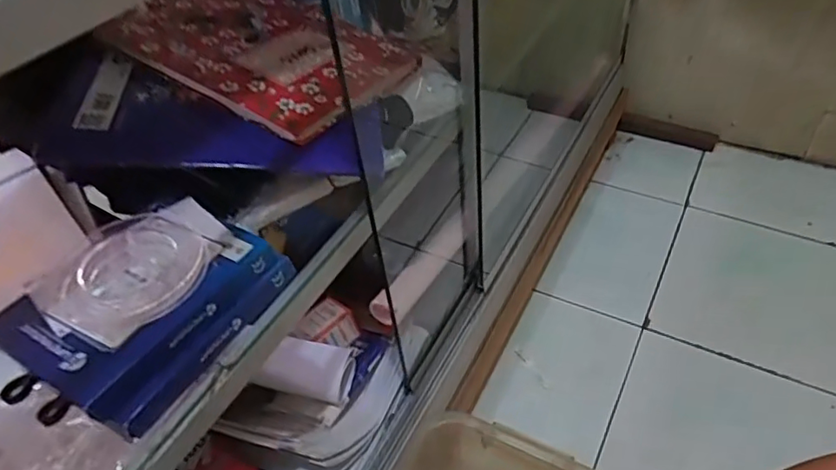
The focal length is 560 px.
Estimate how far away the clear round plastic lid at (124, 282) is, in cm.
33.9
